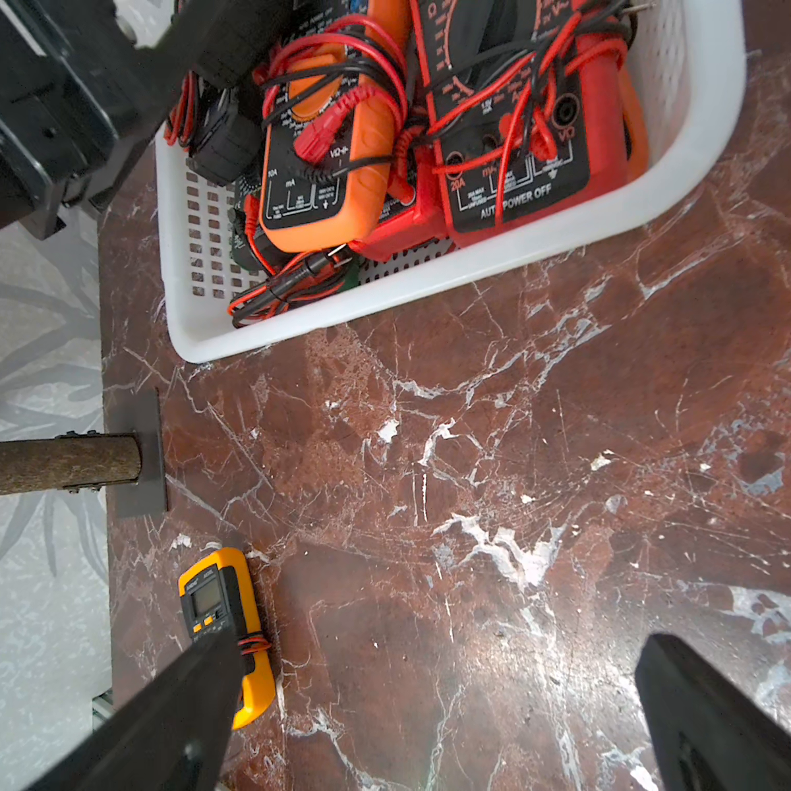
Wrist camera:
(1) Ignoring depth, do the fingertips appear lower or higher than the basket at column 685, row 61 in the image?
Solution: lower
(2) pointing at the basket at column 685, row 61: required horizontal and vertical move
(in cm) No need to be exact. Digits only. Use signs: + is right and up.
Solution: (8, 11)
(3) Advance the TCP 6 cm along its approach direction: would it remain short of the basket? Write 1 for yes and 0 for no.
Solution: 1
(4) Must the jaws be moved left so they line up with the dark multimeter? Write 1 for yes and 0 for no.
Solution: 1
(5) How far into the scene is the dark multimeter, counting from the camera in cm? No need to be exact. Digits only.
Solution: 42
